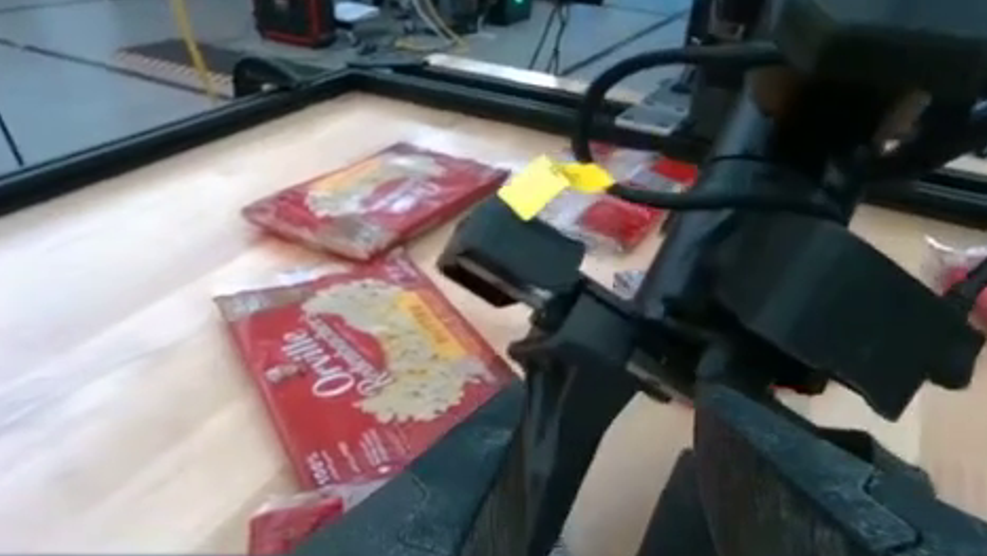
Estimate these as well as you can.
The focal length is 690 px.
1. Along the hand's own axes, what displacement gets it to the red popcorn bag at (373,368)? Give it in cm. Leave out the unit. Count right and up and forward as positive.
-8.9, -7.6, 17.8
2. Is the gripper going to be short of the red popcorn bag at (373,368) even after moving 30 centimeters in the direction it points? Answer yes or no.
no
